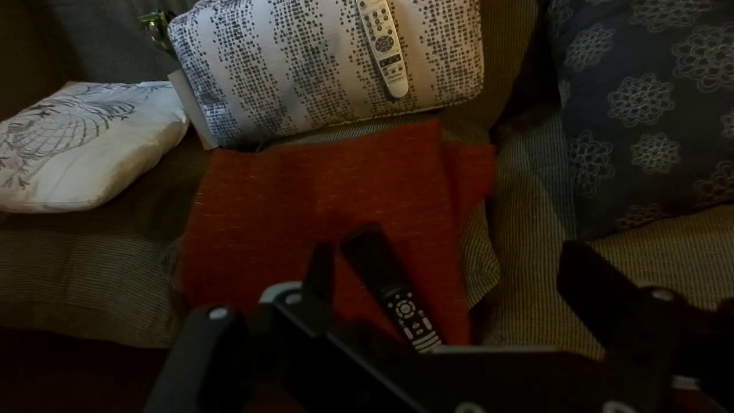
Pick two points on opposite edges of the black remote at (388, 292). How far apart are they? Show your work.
True size ~ 5.4 cm
Endpoints: (375, 300), (410, 280)
Size in pixels = sqrt((410 - 375)**2 + (300 - 280)**2) = 40 px
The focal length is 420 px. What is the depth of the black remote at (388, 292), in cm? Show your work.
Distance = focal length * true size / size in pixels = 420 * 5.4 / 40 = 56.7 cm
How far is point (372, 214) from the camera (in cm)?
61.0
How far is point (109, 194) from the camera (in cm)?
70.7
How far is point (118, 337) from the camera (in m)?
0.737
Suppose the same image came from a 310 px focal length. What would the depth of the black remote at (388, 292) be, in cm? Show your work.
Distance = focal length * true size / size in pixels = 310 * 5.4 / 40 = 41.9 cm
